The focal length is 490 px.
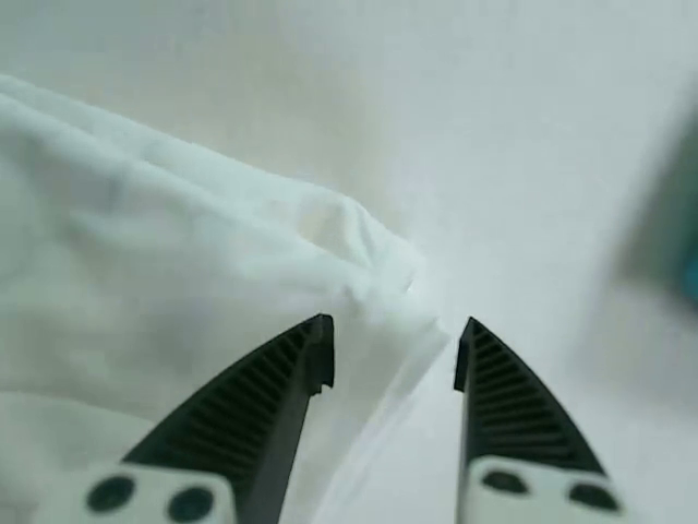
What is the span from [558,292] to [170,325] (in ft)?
0.460

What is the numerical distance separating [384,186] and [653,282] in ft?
0.337

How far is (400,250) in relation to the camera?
0.173 metres

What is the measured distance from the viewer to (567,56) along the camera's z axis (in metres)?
0.152

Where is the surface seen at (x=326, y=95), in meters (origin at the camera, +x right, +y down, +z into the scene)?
(-0.010, -0.053, 0.156)

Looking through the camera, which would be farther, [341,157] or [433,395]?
[433,395]

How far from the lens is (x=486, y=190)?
16.6cm

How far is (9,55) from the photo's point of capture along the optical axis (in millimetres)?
153

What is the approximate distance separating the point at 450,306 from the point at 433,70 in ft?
0.266

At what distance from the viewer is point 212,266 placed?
16.8 cm

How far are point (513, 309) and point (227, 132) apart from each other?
0.118 metres

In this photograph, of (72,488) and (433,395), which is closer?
(72,488)

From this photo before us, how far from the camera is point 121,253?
16.7cm

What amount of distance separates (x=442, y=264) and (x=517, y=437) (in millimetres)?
92

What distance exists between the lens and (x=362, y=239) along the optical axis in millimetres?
169

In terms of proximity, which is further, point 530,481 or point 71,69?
point 71,69

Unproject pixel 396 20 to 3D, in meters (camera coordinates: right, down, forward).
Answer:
(0.011, -0.073, 0.149)

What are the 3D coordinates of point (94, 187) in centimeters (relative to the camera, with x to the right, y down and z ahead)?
(-8.4, -2.4, 15.6)

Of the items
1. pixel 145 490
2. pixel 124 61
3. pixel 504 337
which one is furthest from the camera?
pixel 504 337

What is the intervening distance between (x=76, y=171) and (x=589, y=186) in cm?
16.6

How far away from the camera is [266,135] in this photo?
161mm

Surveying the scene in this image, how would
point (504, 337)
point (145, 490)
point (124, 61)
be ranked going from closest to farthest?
point (145, 490) < point (124, 61) < point (504, 337)

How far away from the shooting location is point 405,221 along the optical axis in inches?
6.68
